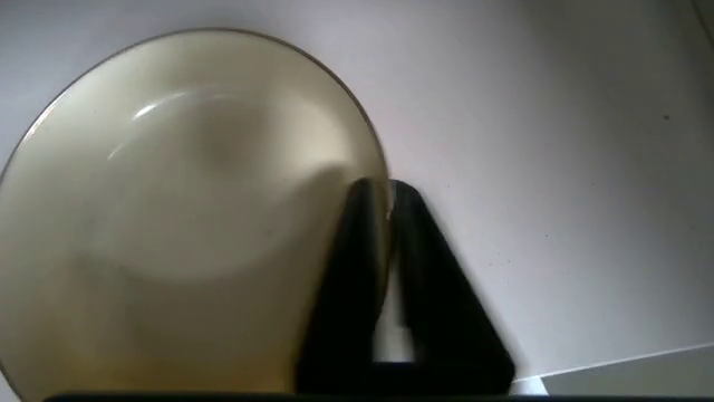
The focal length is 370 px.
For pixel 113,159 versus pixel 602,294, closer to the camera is pixel 602,294.
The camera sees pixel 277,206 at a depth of 0.18 meters.
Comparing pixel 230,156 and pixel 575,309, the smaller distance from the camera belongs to pixel 575,309.
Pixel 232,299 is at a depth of 0.17 meters.
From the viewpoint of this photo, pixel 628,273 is 0.16 meters away.
